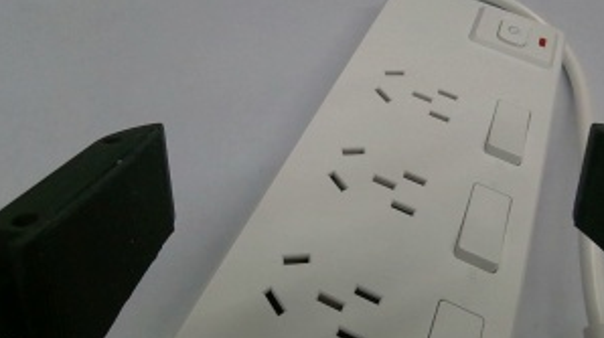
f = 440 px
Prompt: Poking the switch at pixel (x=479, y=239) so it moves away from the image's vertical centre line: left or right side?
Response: Left

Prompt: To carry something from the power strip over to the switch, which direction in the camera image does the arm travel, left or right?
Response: Right

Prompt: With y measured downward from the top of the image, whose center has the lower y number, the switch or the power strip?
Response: The switch

